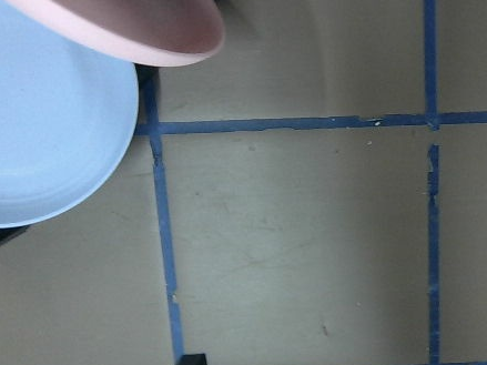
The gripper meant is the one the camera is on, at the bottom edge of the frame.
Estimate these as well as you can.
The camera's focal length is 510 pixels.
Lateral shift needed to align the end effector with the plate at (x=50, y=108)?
Left 232 millimeters

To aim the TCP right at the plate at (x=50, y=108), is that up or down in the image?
Up

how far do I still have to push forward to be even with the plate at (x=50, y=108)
262 millimeters

